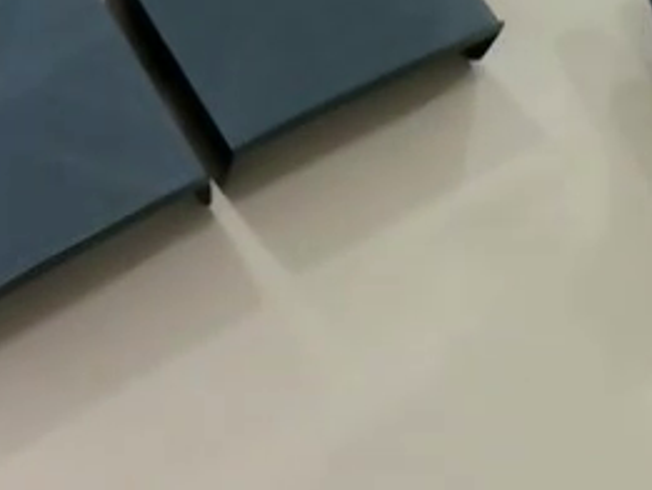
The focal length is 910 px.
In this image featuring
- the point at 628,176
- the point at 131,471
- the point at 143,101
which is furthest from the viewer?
the point at 628,176

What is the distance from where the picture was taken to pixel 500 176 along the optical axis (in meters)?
0.622

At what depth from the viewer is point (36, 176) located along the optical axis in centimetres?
52.4

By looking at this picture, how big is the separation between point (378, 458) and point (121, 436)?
15.4 cm

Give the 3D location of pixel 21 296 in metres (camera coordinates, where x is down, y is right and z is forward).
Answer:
(0.029, -0.198, 0.568)

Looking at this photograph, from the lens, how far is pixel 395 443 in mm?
523

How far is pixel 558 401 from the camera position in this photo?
0.538 m

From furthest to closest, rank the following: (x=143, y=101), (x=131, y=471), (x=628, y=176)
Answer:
(x=628, y=176), (x=143, y=101), (x=131, y=471)

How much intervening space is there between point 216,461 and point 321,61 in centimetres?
26.0

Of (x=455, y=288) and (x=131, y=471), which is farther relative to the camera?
(x=455, y=288)

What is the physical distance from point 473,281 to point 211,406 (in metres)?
0.185

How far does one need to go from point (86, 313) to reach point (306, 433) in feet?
0.527

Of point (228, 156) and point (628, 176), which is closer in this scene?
point (228, 156)

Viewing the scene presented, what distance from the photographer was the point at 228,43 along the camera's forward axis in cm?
57.5

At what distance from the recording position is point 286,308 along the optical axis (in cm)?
56.6

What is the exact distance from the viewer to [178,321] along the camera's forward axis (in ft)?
1.838

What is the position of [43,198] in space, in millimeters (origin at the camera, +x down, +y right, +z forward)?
(-30, -166, 520)

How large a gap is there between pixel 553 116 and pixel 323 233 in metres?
0.198

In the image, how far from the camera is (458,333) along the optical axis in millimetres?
561

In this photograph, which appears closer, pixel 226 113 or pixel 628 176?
pixel 226 113

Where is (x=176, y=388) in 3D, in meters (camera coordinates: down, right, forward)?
(0.085, -0.091, 0.538)

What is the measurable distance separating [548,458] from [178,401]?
225 millimetres

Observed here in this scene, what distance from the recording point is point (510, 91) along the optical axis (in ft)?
2.172
